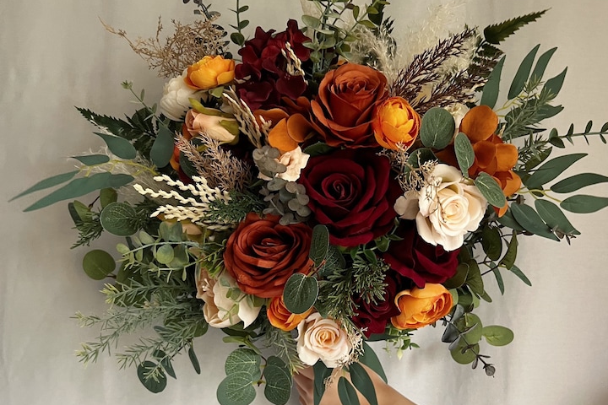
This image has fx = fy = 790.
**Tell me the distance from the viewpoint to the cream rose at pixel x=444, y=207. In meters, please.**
It's 0.684 meters away.

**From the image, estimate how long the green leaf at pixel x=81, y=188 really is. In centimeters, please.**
I'd say 10.5 centimeters.

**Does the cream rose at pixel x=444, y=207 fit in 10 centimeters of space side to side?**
Yes

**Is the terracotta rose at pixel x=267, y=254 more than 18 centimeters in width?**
No

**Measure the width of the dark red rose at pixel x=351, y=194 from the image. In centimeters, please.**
roughly 8.8 centimeters

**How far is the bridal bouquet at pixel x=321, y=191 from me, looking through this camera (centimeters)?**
Looks like 70.4 centimeters.

